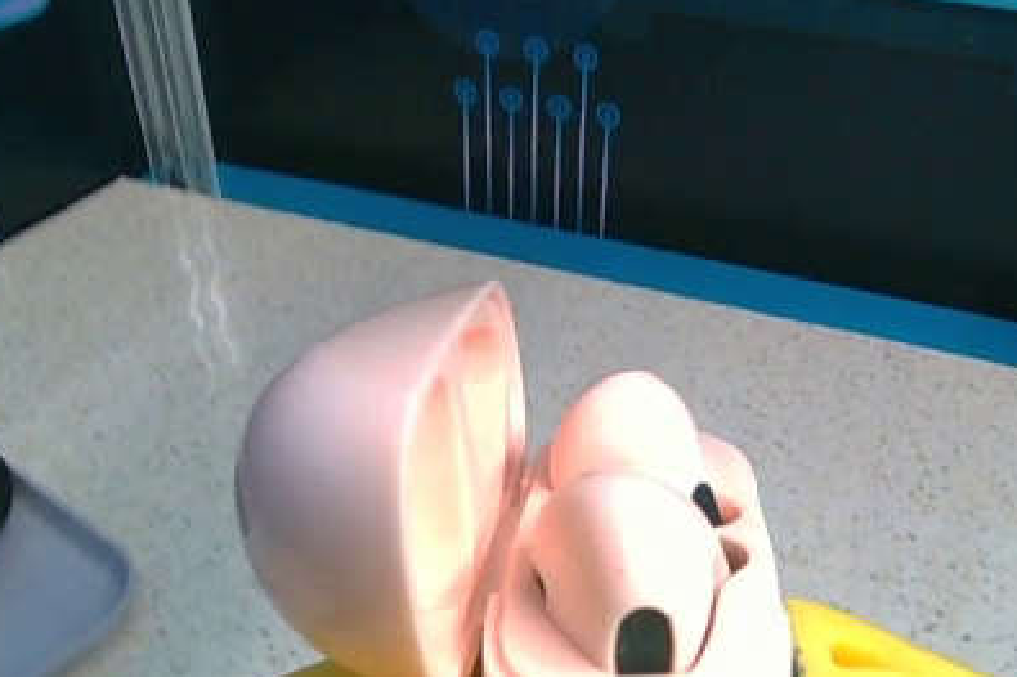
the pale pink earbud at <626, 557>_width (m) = 0.013
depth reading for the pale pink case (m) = 0.059
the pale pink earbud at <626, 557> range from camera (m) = 0.059
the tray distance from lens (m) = 0.430
